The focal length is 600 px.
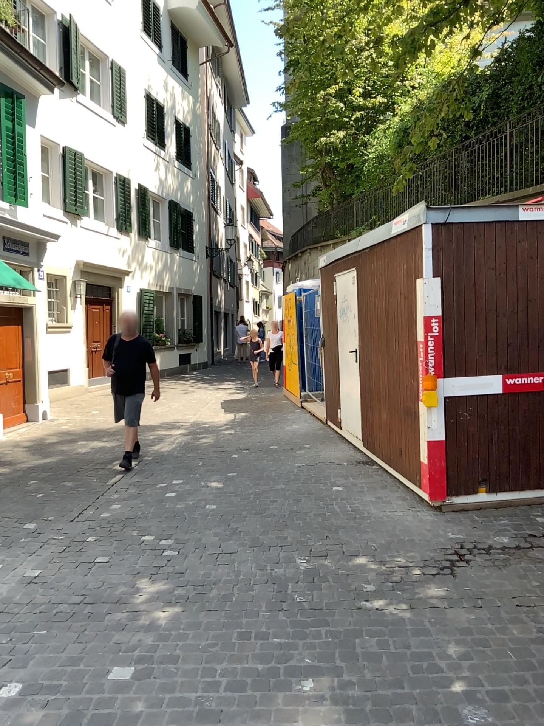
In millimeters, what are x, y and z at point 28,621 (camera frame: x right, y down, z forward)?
(-1353, 1436, 3340)

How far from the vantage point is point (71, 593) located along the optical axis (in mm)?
3656

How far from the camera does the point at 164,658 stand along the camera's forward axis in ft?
9.51

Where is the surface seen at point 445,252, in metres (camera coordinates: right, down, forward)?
(1.38, -0.87, 4.88)

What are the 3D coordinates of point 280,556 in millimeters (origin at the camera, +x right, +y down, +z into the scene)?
(50, 1323, 4105)

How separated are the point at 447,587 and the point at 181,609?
1.54 meters

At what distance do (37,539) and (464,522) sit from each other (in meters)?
3.25

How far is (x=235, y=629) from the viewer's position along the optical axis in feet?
10.3

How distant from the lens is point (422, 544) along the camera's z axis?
13.8ft

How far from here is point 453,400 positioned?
4.87m

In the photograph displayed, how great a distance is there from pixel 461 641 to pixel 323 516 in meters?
2.00

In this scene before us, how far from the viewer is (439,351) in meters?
4.85

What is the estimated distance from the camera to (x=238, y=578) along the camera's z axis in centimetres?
377

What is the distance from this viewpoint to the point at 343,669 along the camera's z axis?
9.04 feet

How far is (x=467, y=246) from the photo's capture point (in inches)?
191
